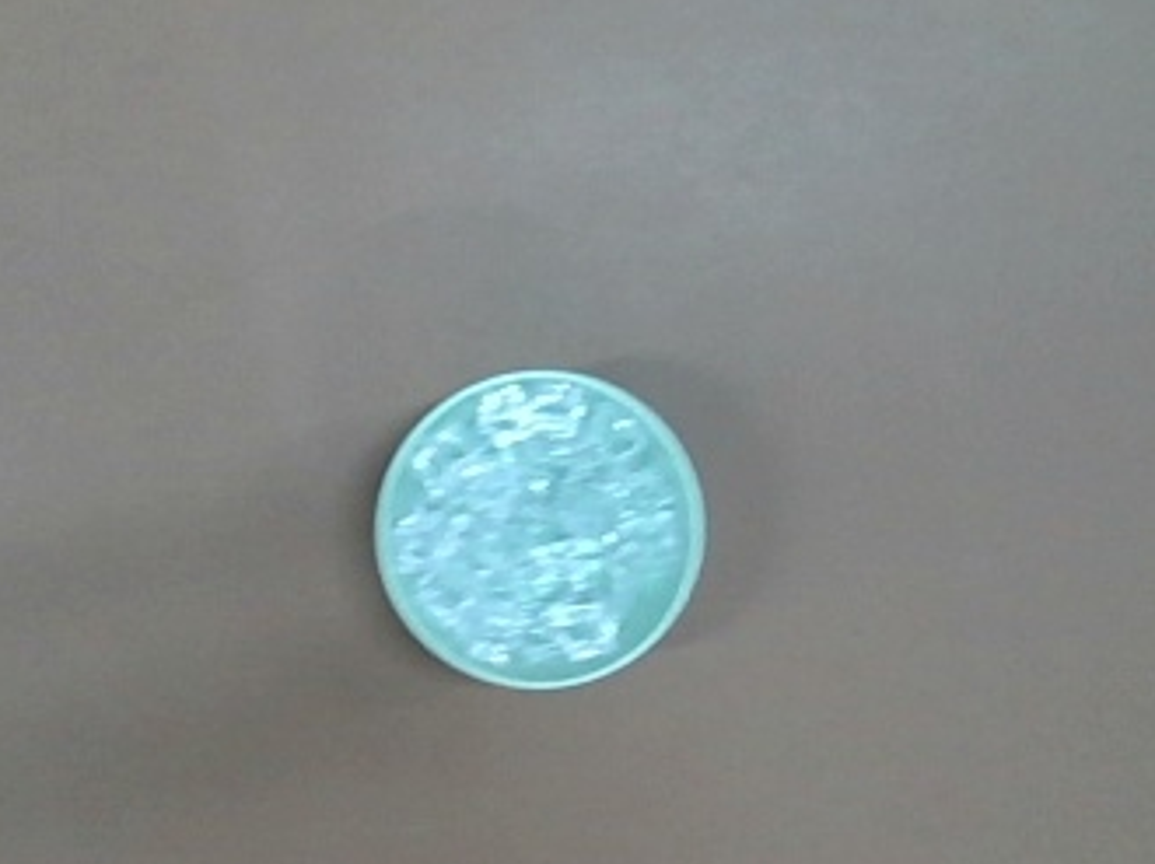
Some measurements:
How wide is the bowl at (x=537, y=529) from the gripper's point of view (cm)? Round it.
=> 14 cm
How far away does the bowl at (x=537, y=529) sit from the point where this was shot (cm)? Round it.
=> 58 cm
